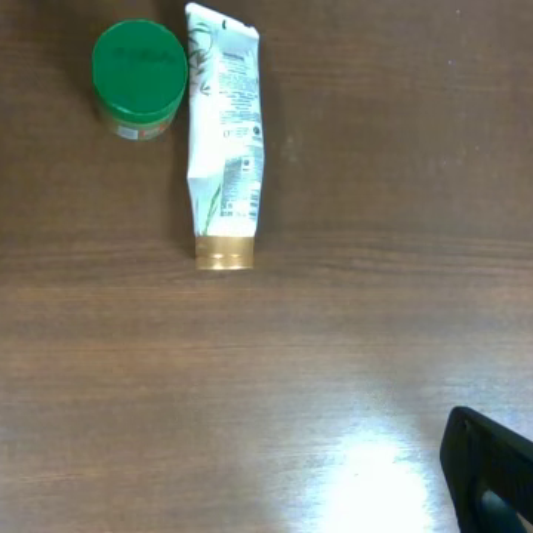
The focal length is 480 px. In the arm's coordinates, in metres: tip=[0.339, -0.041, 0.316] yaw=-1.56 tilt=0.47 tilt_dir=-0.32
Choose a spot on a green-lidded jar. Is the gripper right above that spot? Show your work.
Green-lidded jar: at (139, 58)
Going straight down, the gripper lands at: (145, 302)
Offset right in the image: about -0.009 m
Offset up in the image: about 0.174 m
Image right, in the arm's axes = (cos(yaw), sin(yaw)) = (cos(-1.56), sin(-1.56)) = (0.011, -1.000)
Image up, in the arm's axes = (-sin(yaw), cos(yaw)) = (1.000, 0.011)
Move = offset right * image right + offset up * image up = -0.009 * (0.011, -1.000) + 0.174 * (1.000, 0.011) = (0.174, 0.011) m
New position = tip + move = (0.339, -0.041) + (0.174, 0.011) = (0.513, -0.030) m
Length of the move = sqrt(0.174^2 + 0.011^2) = 0.174 m
Lined up (within 0.02 m)? 0.174 >= 0.02, so no
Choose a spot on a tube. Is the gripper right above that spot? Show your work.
Tube: at (225, 163)
Going straight down, the gripper lands at: (145, 302)
Offset right in the image: about 0.061 m
Offset up in the image: about 0.114 m
Image right, in the arm's axes = (cos(yaw), sin(yaw)) = (cos(-1.56), sin(-1.56)) = (0.011, -1.000)
Image up, in the arm's axes = (-sin(yaw), cos(yaw)) = (1.000, 0.011)
Move = offset right * image right + offset up * image up = 0.061 * (0.011, -1.000) + 0.114 * (1.000, 0.011) = (0.115, -0.060) m
New position = tip + move = (0.339, -0.041) + (0.115, -0.060) = (0.454, -0.101) m
Length of the move = sqrt(0.115^2 + (-0.060)^2) = 0.130 m
Lined up (within 0.02 m)? 0.130 >= 0.02, so no
